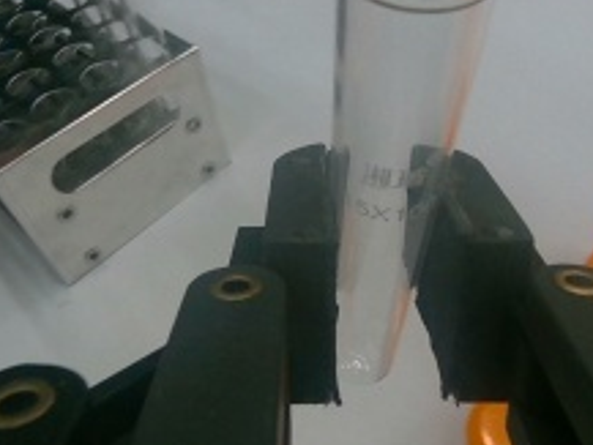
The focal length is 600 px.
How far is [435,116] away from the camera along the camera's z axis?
0.072 m

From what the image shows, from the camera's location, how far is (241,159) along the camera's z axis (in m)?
0.319

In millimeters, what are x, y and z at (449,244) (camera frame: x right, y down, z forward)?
(21, 3, 81)

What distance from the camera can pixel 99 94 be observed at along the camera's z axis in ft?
0.817

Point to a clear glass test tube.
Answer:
(408,80)

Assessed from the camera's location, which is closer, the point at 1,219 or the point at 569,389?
the point at 569,389

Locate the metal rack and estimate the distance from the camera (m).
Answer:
(25, 107), 0.249 m

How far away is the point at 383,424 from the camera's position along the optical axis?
0.220 meters

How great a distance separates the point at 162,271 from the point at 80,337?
4.4 centimetres

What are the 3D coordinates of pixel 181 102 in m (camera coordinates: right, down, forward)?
(-0.052, -0.055, 0.272)

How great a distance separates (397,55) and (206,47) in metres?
0.342

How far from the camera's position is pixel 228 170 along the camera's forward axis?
31.4 centimetres

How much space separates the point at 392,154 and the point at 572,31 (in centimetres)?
32.8

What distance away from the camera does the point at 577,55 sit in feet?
1.084

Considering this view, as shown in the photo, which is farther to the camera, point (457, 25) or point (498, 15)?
point (498, 15)

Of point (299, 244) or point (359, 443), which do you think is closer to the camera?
point (299, 244)

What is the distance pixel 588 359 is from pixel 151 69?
0.757ft

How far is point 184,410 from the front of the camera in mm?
55

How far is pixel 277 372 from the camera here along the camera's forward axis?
60mm
